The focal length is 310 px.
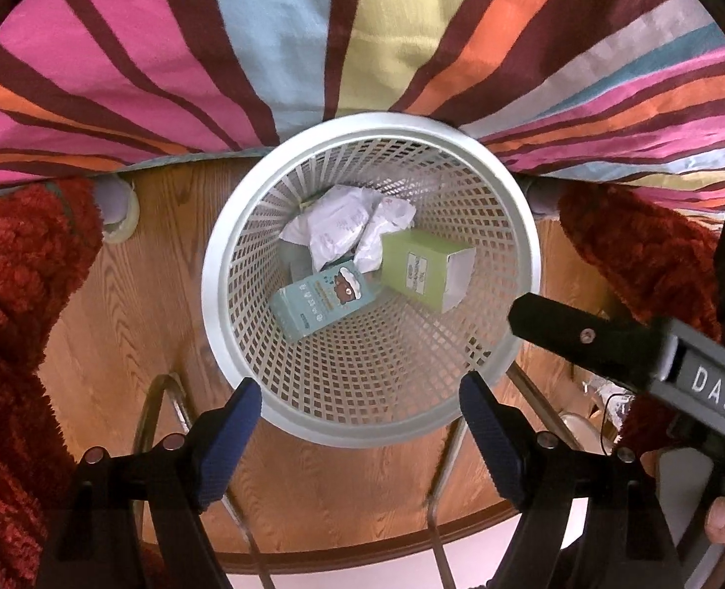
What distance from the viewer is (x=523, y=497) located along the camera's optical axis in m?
0.055

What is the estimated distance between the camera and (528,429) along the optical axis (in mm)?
73

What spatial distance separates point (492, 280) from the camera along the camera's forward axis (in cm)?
25.0

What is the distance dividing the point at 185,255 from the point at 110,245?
133 millimetres

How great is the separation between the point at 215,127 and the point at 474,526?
3.321 feet

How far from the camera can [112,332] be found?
0.362 m

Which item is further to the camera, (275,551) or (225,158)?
(275,551)

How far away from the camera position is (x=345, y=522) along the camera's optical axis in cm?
56.8

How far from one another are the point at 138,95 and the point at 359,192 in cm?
23.1

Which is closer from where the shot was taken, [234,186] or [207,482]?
[207,482]

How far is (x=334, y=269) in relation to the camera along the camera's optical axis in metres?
0.265

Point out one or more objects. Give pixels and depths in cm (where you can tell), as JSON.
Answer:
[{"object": "slipper", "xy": [120, 216], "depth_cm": 29.8}, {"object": "white mesh wastebasket", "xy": [231, 330]}]

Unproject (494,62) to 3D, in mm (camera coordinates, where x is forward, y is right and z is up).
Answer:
(81, 49, 87)

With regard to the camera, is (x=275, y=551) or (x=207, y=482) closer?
(x=207, y=482)

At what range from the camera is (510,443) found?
0.069 metres

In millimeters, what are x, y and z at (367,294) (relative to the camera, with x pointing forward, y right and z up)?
(278, 5, 0)

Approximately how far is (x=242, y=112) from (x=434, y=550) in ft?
2.782

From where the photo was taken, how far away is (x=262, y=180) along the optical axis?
0.142 meters
